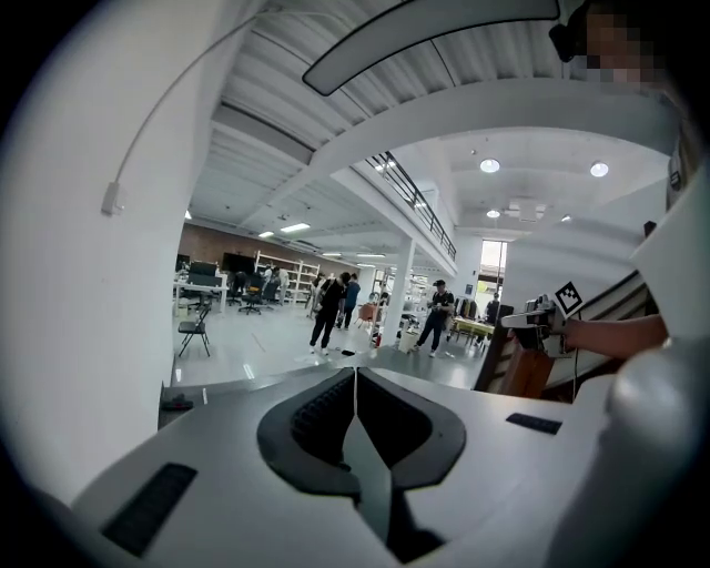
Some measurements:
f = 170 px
Of the spot at pixel (366, 184) and the spot at pixel (423, 300), which lies nearer to the camera?
the spot at pixel (366, 184)
What is the true 3D distance from the spot at pixel (467, 267) to the spot at pixel (444, 186)?
approx. 3.72 m
Guess how far the spot at pixel (404, 203) is from the lens.
approx. 2.81 m
How far back from the lens is the spot at pixel (294, 322)?
approx. 4.81 m
Is the spot at pixel (467, 267) more in the foreground than the spot at pixel (444, 186)?
no
What's the camera's distance to the spot at pixel (240, 184)?
approx. 2.47 m
